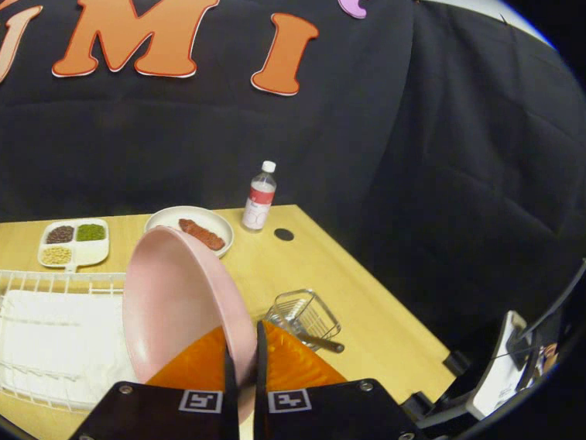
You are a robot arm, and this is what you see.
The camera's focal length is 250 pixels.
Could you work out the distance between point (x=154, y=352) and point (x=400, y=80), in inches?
Around 42.7in, point to point.

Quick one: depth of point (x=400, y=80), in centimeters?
Close to 75.4cm.

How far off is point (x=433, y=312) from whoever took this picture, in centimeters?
Somewhere near 83.6cm.

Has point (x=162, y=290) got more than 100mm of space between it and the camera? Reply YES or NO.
YES

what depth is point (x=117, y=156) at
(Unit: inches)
Estimated at 18.5in.

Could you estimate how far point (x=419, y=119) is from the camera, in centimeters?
About 78.8cm from the camera.

